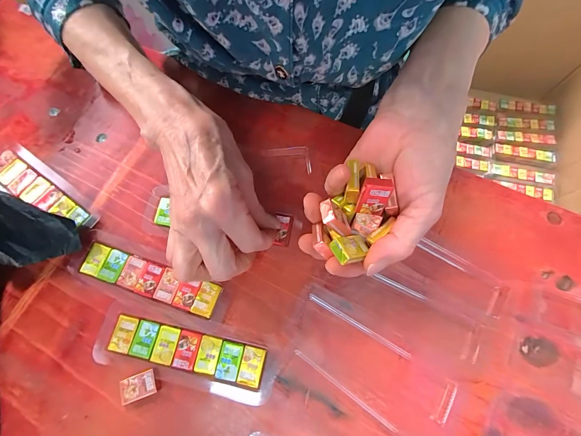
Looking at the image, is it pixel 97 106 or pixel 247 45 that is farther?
pixel 97 106

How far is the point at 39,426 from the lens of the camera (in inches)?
7.93

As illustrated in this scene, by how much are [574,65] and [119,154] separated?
931 mm

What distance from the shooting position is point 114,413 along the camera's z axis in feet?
0.672

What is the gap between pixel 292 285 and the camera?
23.1cm

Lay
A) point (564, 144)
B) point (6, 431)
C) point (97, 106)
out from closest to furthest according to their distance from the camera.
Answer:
point (6, 431) → point (97, 106) → point (564, 144)

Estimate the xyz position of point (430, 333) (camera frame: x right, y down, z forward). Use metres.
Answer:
(0.110, 0.090, 0.223)

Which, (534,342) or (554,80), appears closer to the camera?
(534,342)

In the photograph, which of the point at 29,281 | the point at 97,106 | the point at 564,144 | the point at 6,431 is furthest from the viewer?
the point at 564,144

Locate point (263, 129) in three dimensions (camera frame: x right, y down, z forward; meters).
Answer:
(-0.028, -0.091, 0.283)

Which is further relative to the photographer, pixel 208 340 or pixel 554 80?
pixel 554 80

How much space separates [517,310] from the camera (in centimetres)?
22.7

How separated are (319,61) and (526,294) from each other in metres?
0.247

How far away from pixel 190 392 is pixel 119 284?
101 millimetres

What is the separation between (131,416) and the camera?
8.07 inches

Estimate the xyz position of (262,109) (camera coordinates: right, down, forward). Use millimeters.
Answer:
(-29, -115, 293)

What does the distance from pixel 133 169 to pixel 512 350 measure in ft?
1.181

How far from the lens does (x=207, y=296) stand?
0.732ft

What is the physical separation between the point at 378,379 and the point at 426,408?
37 mm

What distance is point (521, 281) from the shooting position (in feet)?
0.757

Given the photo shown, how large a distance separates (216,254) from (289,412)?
0.128 meters

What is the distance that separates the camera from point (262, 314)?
22.7 cm

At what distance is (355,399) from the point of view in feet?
0.684
